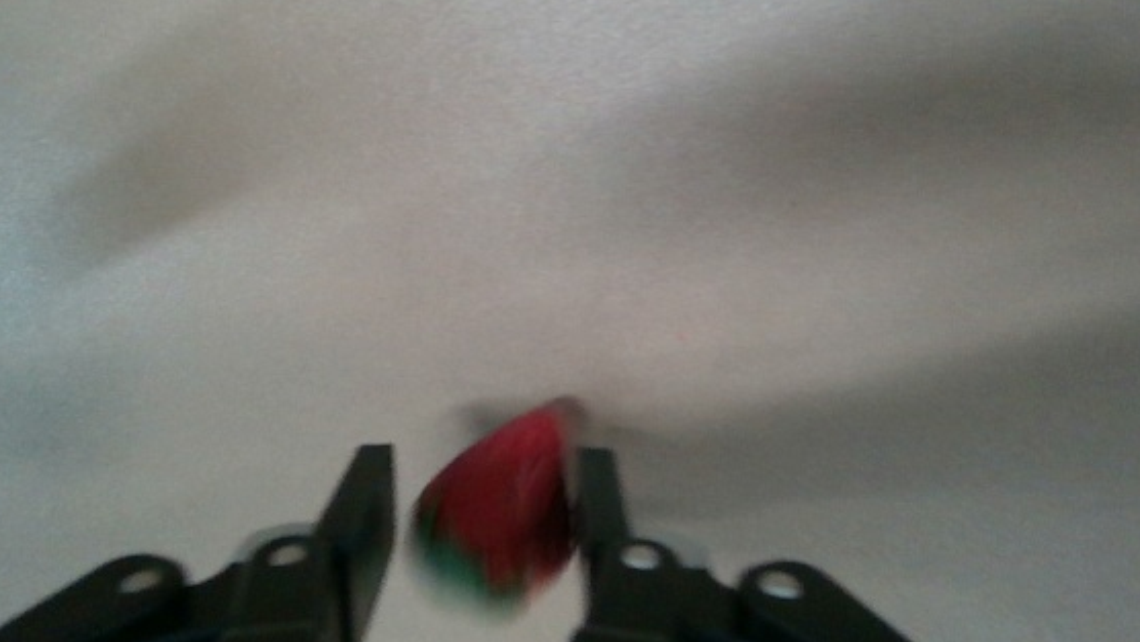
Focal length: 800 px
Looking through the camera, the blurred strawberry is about 140 mm away.
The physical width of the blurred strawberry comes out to 34 mm.
